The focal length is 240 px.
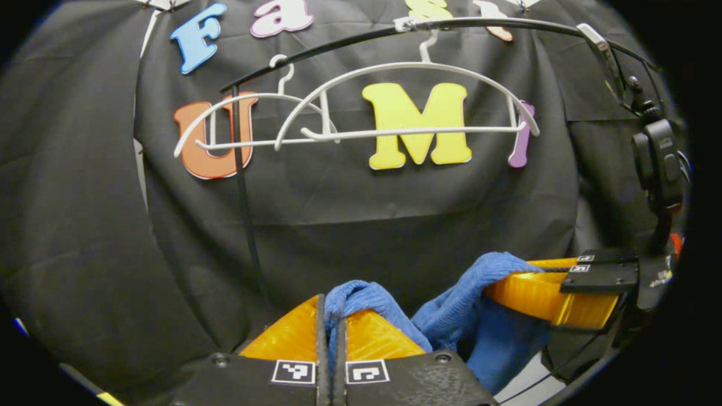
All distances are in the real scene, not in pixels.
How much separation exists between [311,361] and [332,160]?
0.62 metres

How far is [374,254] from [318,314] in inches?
25.34

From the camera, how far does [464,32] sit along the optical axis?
1.927 ft

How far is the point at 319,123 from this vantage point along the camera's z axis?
624 millimetres

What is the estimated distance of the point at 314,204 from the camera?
689 mm

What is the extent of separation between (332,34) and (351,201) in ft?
1.95

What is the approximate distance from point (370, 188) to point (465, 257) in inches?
18.33

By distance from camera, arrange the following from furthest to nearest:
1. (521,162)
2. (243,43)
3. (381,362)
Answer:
(521,162)
(243,43)
(381,362)

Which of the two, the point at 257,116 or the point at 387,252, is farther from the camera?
the point at 387,252

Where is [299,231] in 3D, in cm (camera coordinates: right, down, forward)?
(-18.4, 10.1, 70.8)

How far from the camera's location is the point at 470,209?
0.74 m

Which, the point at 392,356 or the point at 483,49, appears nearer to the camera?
the point at 392,356

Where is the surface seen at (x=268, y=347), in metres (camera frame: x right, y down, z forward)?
(-0.036, 0.070, 0.078)

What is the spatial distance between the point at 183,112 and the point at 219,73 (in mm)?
184

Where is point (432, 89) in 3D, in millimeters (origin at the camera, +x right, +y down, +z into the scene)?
(223, -376, 618)

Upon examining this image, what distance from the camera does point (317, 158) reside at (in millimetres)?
653

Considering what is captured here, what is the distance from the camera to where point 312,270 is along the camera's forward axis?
0.75m

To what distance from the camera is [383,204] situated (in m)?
0.70

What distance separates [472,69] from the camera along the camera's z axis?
2.076ft

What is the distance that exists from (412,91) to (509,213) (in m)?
0.59

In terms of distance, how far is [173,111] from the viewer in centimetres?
54.7

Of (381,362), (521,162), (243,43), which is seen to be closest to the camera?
(381,362)

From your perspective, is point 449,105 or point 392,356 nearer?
point 392,356
